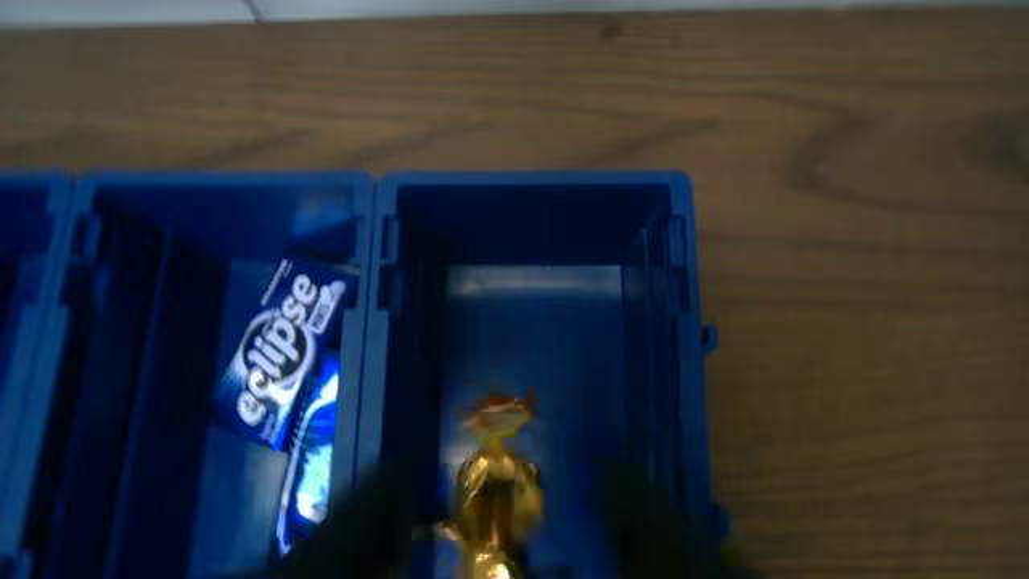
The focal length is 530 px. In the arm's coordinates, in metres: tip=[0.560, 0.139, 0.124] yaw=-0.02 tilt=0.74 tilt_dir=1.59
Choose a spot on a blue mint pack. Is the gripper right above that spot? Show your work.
Blue mint pack: at (295, 322)
Going straight down, the gripper lands at: (522, 438)
Gap right in the image: about -0.092 m
Gap up in the image: about 0.043 m
Image right, in the arm's axes = (cos(yaw), sin(yaw)) = (cos(-0.02), sin(-0.02)) = (1.000, -0.020)
Image up, in the arm's axes = (-sin(yaw), cos(yaw)) = (0.020, 1.000)
Move = gap right * image right + gap up * image up = -0.092 * (1.000, -0.020) + 0.043 * (0.020, 1.000) = (-0.091, 0.045) m
New position = tip + move = (0.560, 0.139) + (-0.091, 0.045) = (0.469, 0.184) m
Length of the move = sqrt((-0.091)^2 + 0.045^2) = 0.102 m
Lined up (within 0.02 m)? 0.102 >= 0.02, so no
